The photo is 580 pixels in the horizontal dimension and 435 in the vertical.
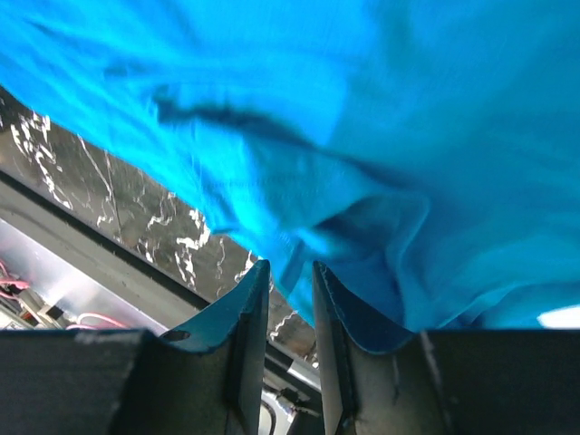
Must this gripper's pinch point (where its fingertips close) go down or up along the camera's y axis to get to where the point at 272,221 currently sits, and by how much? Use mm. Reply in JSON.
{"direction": "up", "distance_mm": 19}

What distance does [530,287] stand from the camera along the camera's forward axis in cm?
14.9

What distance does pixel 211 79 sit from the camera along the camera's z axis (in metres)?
0.146

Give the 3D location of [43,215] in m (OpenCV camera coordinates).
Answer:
(-0.289, -0.007, 0.405)

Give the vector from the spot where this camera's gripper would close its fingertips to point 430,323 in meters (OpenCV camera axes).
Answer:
(0.067, 0.029, 0.019)

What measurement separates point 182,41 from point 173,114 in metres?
0.031

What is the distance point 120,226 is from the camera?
1.063ft

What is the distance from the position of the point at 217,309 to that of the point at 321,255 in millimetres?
82

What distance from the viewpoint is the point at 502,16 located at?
0.300ft

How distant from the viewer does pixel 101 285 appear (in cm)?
47.2

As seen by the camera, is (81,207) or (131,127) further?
(81,207)

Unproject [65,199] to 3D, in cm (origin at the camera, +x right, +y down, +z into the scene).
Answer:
(-22.4, -2.1, 34.5)

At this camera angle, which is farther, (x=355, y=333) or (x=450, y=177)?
(x=450, y=177)

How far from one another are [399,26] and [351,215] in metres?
0.074

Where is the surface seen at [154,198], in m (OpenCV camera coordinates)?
(-0.102, -0.017, 0.260)

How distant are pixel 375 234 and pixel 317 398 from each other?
283 millimetres

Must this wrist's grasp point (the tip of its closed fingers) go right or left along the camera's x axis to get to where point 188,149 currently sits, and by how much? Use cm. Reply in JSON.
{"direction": "left", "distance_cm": 4.6}

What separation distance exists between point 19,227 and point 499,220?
0.566m

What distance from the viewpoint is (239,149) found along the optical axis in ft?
0.484

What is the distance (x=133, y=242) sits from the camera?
335 millimetres

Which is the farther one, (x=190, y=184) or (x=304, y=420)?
(x=304, y=420)

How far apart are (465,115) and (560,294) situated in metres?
0.090

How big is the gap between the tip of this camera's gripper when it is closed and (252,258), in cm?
10.8

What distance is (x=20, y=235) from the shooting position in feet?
1.653

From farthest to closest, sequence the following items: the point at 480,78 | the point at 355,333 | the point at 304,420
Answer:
1. the point at 304,420
2. the point at 480,78
3. the point at 355,333

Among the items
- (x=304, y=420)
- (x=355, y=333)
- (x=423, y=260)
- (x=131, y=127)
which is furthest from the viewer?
(x=304, y=420)

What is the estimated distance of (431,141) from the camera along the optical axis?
0.396ft
